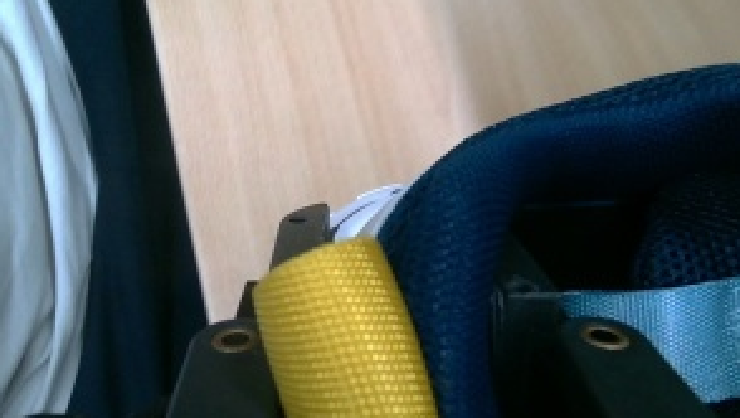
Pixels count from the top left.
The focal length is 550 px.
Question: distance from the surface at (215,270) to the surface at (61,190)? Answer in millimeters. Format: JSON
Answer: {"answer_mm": 95}

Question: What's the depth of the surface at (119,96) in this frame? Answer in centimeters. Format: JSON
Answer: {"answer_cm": 26.7}

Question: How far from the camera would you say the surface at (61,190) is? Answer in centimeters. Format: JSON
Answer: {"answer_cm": 25.3}

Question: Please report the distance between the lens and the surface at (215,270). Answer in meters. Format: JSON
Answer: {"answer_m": 0.223}

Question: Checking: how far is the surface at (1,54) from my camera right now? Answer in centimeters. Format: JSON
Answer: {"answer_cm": 25.4}

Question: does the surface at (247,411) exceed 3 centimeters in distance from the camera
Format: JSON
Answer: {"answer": true}

